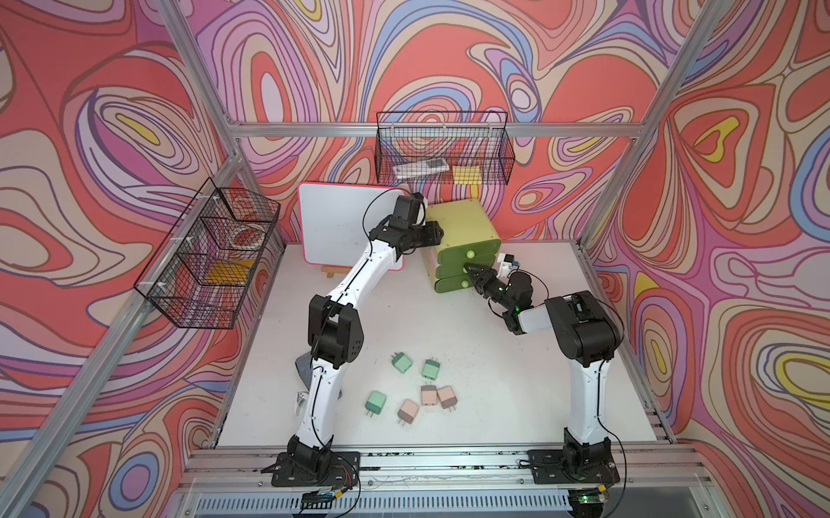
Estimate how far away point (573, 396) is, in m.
0.645
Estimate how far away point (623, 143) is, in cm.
96.1
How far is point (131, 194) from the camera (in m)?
0.616
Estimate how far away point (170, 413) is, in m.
0.713
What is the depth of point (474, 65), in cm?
81.0
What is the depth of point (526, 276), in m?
0.843
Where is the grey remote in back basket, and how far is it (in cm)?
(421, 168), 90.5 cm
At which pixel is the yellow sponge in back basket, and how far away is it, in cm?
(473, 174), 92.7 cm
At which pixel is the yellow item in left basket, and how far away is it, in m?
(220, 272), 0.727 m
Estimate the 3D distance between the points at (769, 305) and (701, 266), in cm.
16.4
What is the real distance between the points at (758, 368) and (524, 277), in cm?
47.8
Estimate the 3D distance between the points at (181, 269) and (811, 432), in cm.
123.9
